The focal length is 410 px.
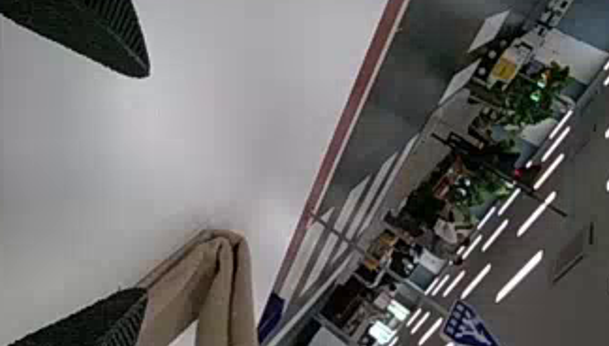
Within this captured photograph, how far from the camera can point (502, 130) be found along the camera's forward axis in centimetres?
864.8

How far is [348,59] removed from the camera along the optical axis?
479 mm

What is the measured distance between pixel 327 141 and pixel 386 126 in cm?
397.9

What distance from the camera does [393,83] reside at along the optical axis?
3755 millimetres

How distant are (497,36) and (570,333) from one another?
5.303 meters

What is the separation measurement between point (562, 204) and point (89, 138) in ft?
25.613

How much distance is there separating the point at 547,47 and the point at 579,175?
4.337 meters

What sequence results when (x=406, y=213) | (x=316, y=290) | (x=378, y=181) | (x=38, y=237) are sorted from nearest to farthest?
(x=38, y=237)
(x=378, y=181)
(x=316, y=290)
(x=406, y=213)

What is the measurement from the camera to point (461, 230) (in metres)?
8.056

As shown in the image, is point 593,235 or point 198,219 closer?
point 198,219

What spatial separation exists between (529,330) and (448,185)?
4426 mm

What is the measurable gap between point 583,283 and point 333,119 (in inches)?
198.15

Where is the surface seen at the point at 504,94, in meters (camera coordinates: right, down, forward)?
(3.963, -1.544, 7.981)

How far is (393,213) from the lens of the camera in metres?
8.210

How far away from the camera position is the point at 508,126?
8285mm

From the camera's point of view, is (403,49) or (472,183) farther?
(472,183)

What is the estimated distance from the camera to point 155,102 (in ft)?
0.874

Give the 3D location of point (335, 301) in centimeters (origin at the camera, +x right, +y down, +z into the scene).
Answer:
(67.0, 277.6, 868.9)

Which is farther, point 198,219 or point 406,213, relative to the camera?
point 406,213

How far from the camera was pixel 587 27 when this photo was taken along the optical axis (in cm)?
921.7

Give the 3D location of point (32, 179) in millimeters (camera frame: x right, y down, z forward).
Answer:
(-148, 4, 223)

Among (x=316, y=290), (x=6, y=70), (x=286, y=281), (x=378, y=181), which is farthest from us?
(x=316, y=290)

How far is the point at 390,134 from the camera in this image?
4.798m
